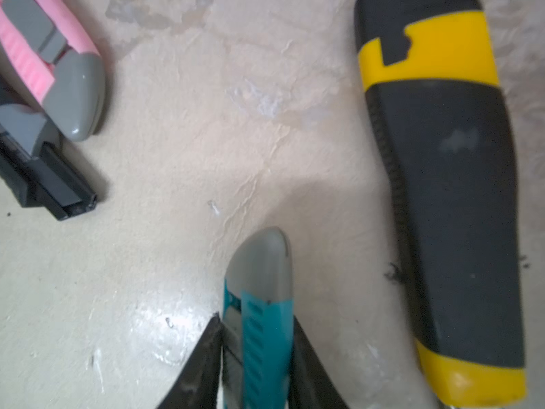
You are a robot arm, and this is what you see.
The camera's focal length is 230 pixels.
Between the spot at pixel (204,374) and the spot at pixel (315,123), the more distant from the lens is the spot at pixel (315,123).
The spot at pixel (465,135) and the spot at pixel (315,123) sit about 4.8 cm from each other.
From the spot at pixel (436,356) to the spot at pixel (391,272) it is 2.8 cm.
The spot at pixel (447,219) lies at roughly 8.0 cm from the camera.
From where the picture was taken, the spot at pixel (465,135) is about 7.7 cm away.
The photo places the spot at pixel (436,356) at a depth of 8.5 cm.
The estimated depth of the spot at pixel (391,272) from the camera is 9.7 cm.
The spot at pixel (97,324) appears at a camera distance of 10.2 cm.
